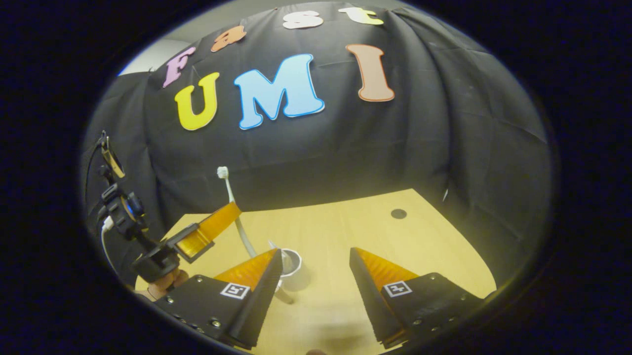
> How far is the point at (320, 241) from where the picture was taken? Answer in a sentence.
The distance from the camera to the point at (320, 241) is 41.6 cm.
> the depth at the point at (265, 265)? Answer in a sentence.
Along the camera's viewing axis, the point at (265, 265) is 10.9 cm out.
> Which one's nearer, the point at (198, 220) or the point at (372, 276)? Answer in a sentence.
Of the point at (198, 220) and the point at (372, 276), the lower depth value goes to the point at (372, 276).
> In terms of distance to the camera, which is greater: the point at (335, 118) or the point at (377, 267)? Answer in a sentence.
Comparing the point at (335, 118) with the point at (377, 267), the object at greater depth is the point at (335, 118).
> Check whether the distance from the camera to the point at (256, 225) exceeds 100 cm. (Y/N)
N
